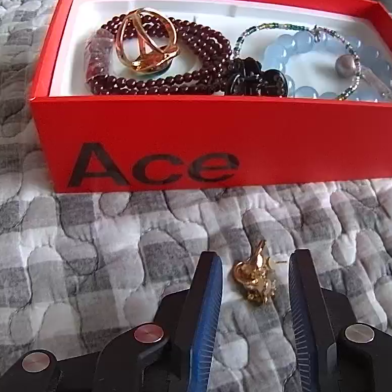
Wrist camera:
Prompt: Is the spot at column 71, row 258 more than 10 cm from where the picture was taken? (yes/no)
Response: yes

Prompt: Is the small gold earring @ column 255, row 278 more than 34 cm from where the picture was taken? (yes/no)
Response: no

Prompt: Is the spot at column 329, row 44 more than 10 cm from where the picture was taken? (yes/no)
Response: yes

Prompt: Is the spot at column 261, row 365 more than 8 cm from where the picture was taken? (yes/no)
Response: yes

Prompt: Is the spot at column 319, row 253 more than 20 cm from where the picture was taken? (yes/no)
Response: no

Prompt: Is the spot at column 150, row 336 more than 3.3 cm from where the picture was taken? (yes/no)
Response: yes

